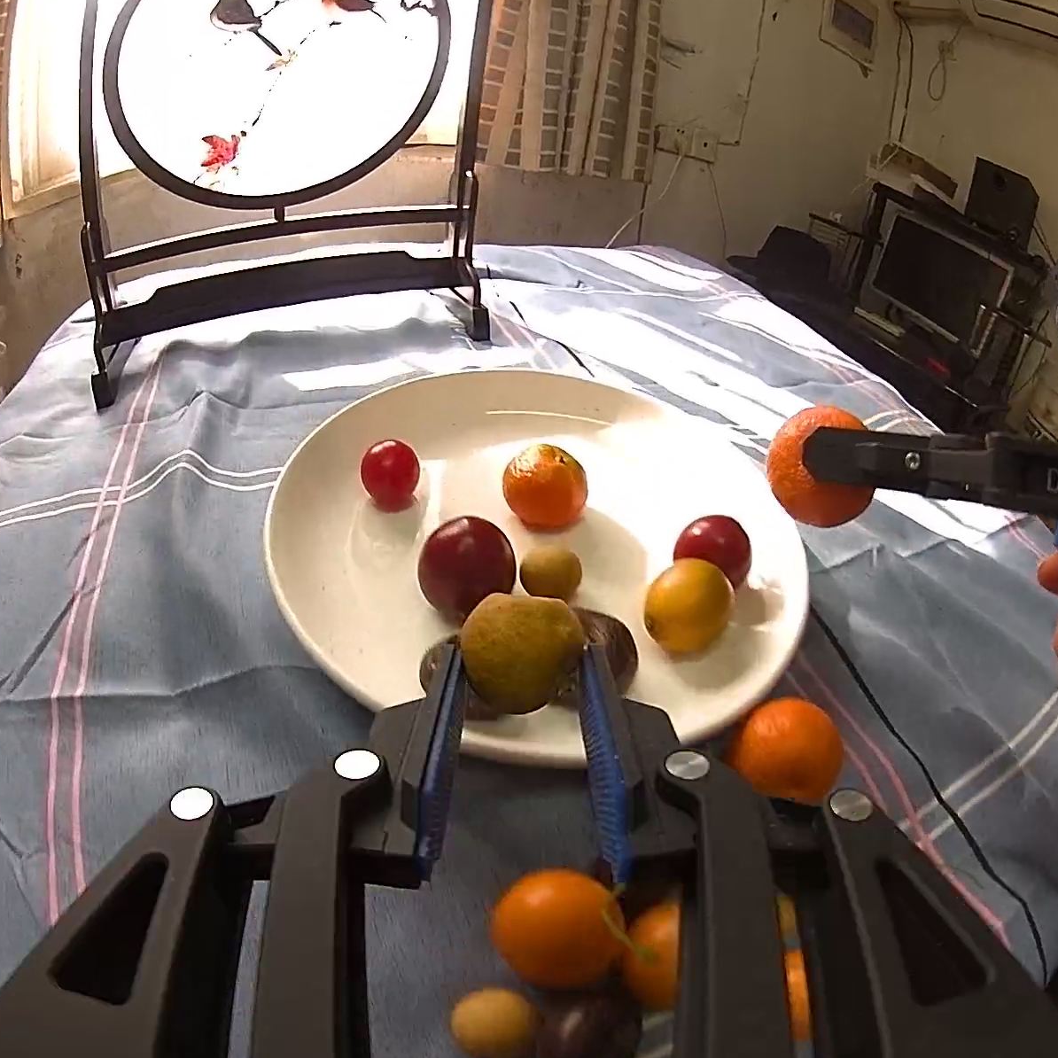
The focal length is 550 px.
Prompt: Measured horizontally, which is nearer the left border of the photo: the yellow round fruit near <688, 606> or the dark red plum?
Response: The dark red plum

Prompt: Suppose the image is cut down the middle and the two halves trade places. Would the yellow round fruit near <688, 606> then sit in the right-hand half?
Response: No

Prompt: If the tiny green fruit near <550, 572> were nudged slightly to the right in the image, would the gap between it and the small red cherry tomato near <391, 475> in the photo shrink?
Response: No

